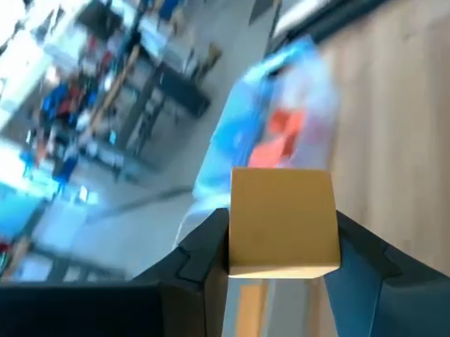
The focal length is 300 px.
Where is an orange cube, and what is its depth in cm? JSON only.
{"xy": [284, 222], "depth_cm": 8.7}
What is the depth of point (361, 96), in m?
0.365
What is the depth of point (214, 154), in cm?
40.6
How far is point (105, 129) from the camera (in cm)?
387.3
